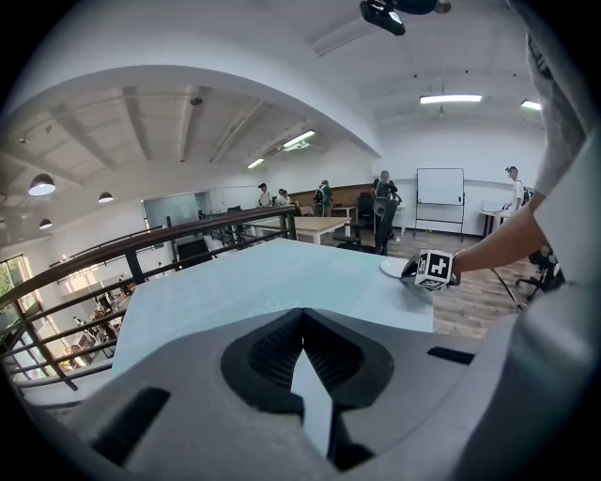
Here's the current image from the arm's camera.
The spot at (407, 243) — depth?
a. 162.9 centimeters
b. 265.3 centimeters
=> b
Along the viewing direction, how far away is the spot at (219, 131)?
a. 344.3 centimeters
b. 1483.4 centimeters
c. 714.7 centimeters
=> a
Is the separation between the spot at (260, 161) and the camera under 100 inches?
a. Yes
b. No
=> b
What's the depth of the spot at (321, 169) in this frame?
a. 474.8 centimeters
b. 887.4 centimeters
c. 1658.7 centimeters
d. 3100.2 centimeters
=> a
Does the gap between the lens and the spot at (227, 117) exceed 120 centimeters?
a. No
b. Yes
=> b
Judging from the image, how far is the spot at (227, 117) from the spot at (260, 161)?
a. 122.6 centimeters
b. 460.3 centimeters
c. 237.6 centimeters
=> c
